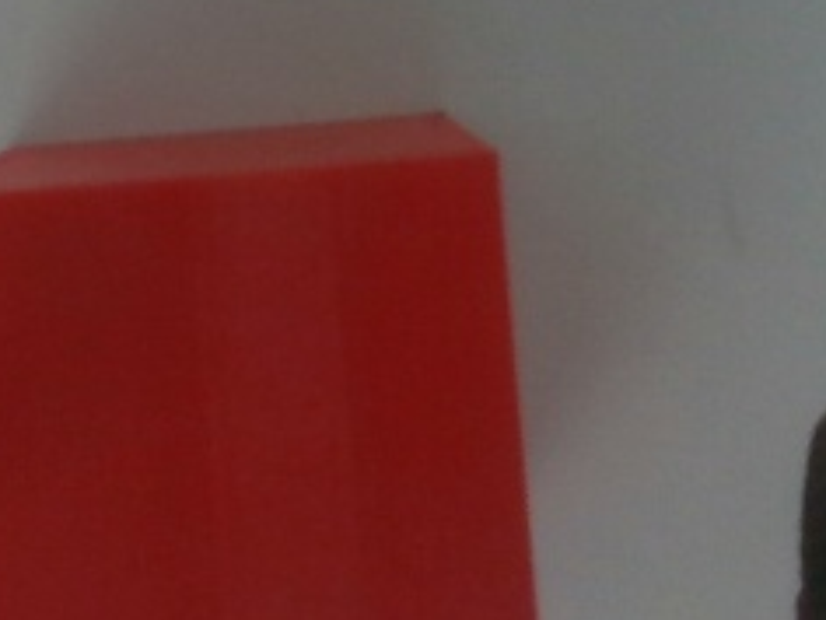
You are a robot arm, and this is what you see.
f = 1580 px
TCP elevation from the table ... 6.2 centimetres
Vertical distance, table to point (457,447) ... 4.6 centimetres
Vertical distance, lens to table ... 18.0 centimetres
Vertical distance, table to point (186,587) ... 4.7 centimetres
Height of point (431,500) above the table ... 4.7 centimetres
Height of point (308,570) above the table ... 4.7 centimetres
